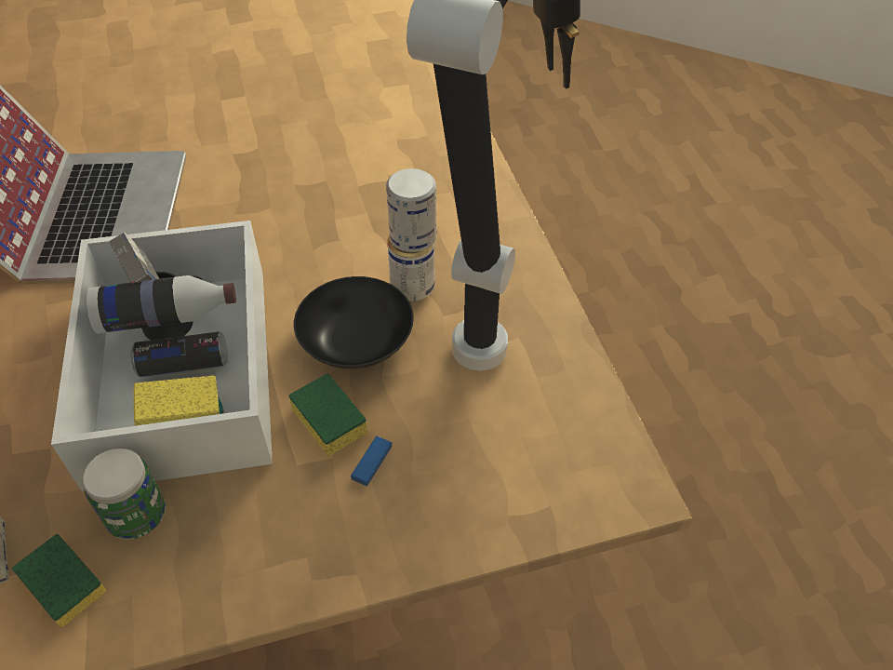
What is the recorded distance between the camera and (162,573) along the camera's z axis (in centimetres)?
109.5

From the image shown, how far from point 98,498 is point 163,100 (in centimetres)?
100.3

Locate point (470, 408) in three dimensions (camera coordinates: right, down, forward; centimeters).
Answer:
(3.5, 11.0, 126.2)

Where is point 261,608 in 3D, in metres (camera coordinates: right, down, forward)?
(-0.231, 0.342, 1.066)

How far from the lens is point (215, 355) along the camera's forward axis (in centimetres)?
127.2

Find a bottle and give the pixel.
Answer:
(153, 302)

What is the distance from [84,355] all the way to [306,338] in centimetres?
31.9

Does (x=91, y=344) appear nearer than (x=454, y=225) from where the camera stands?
Yes

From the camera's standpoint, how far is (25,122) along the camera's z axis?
5.062 feet

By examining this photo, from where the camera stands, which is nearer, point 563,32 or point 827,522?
point 563,32

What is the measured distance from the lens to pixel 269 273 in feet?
4.730

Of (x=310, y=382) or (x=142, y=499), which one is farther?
(x=310, y=382)

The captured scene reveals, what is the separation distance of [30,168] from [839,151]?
2456mm

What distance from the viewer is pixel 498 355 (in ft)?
4.231

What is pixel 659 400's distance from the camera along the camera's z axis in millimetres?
2175

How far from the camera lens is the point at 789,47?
307.6 cm

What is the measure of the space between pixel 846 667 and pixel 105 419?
1515 mm

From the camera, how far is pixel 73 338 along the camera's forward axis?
3.912 feet

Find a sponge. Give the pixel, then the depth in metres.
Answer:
(59,580), 1.060 metres
